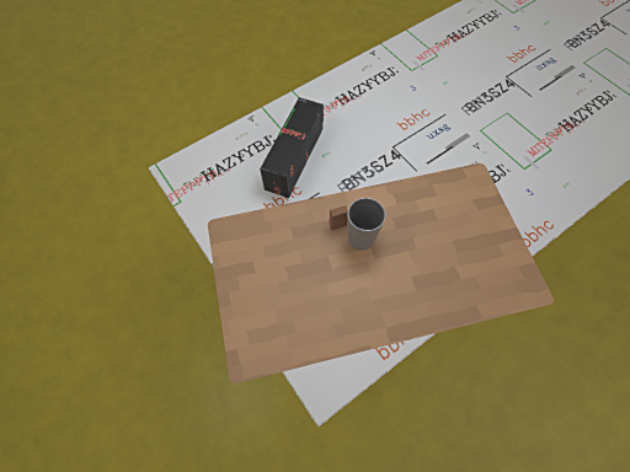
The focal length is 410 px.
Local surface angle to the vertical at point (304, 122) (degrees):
89 deg
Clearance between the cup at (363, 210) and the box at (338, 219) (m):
0.007 meters
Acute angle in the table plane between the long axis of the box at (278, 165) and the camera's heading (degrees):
22 deg
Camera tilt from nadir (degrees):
26 deg
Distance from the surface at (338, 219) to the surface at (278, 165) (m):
0.151 meters
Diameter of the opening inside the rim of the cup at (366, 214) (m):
0.061 meters
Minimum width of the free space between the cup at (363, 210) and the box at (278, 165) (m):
0.134 meters
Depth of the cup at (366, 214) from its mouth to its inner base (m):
0.087 meters
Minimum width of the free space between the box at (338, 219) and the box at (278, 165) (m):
0.098 meters
